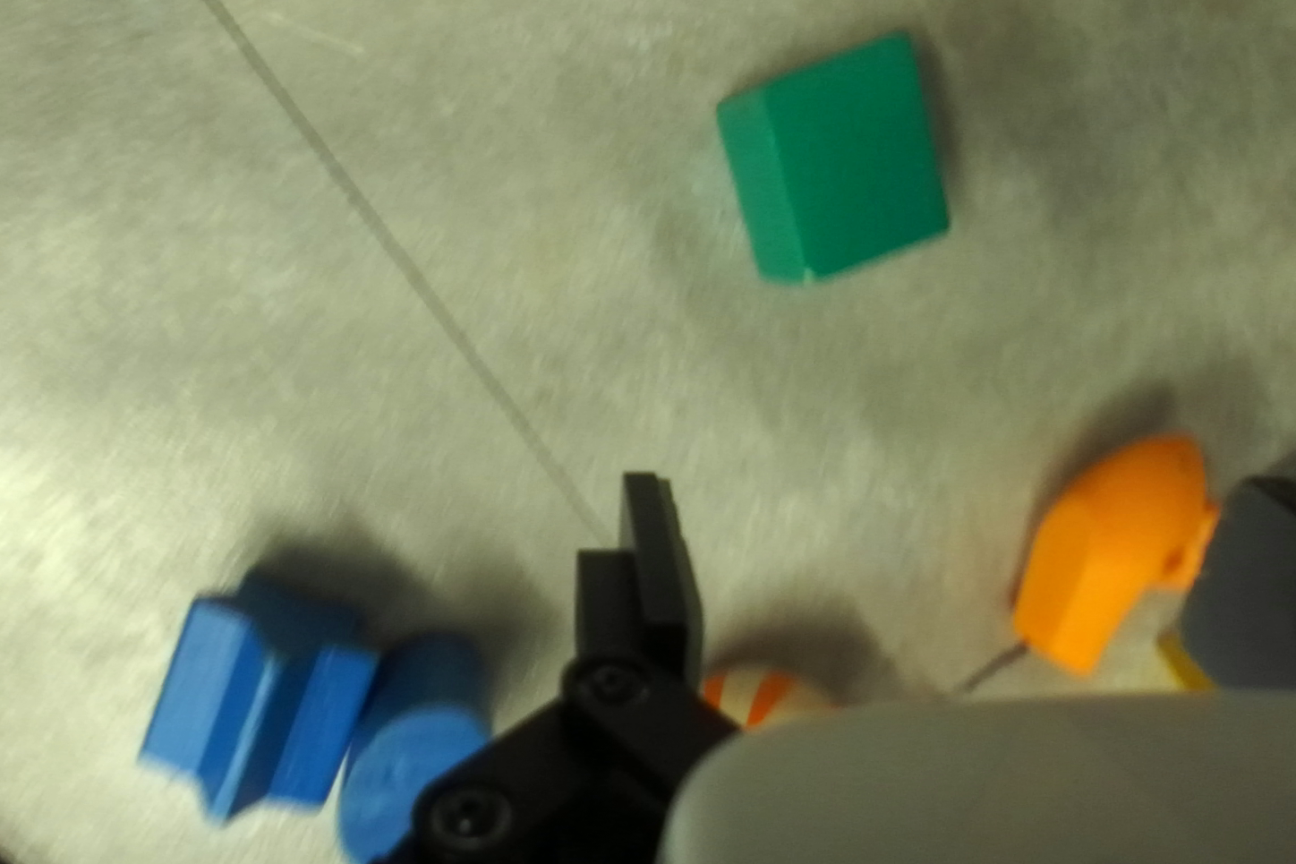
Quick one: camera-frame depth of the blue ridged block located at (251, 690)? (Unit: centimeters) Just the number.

20

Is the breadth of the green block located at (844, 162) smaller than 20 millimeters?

no

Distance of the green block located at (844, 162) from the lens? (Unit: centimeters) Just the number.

19

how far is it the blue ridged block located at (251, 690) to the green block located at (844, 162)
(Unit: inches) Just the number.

6

